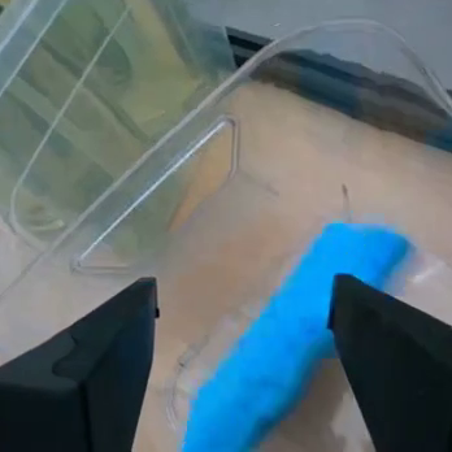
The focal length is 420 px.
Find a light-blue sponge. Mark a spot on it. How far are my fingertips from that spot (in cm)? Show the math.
Where the fingertips would meet: at (240, 291), depth ≈ 10.9 cm
Light-blue sponge: at (303, 324), depth ≈ 17.8 cm
Forward = object depth - fingertip depth = 17.8 - 10.9 = 6.9 cm
Right of the fingertips ≈ 3.4 cm
Down from the fingertips ≈ 2.6 cm
Distance = sqrt(forward^2 + right^2 + down^2) = sqrt(6.9^2 + 3.4^2 + 2.6^2) = 8.1 cm
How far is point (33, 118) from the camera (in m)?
0.138
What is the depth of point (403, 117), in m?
0.225
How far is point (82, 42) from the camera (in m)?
0.149
